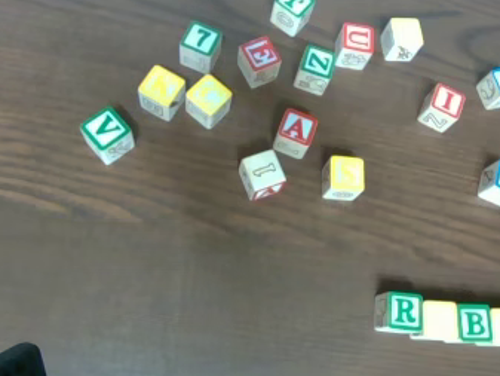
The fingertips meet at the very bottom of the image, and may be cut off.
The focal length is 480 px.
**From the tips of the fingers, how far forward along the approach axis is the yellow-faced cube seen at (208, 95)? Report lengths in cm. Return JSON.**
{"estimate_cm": 34.1}

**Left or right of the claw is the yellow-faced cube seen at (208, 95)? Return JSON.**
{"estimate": "left"}

